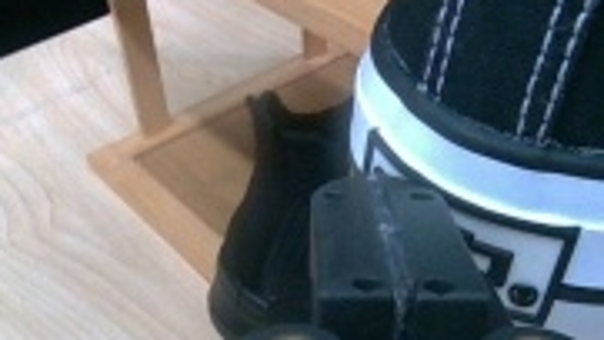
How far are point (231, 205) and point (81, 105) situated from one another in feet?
0.53

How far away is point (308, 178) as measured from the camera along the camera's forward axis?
0.27 metres

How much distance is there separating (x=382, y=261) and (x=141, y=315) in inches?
11.67

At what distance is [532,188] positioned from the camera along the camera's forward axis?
130 millimetres

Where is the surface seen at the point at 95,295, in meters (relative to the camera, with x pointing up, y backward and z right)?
(-0.065, -0.372, -0.107)

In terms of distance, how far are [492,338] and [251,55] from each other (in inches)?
19.29

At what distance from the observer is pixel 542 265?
0.444ft

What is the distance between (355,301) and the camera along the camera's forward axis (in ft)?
0.26

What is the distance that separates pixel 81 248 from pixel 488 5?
32.0 centimetres

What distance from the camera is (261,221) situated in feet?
0.93

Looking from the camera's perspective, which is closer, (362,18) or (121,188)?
(362,18)

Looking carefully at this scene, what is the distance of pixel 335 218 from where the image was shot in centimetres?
9.7

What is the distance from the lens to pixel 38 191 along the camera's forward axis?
1.434 ft

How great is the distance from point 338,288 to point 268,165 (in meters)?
0.19

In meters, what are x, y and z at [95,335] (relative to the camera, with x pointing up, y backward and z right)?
(-0.081, -0.352, -0.102)

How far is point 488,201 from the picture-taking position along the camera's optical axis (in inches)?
5.29

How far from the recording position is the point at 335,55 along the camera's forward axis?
1.750ft

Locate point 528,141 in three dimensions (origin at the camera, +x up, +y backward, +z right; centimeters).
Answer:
(0.5, -12.9, 4.0)
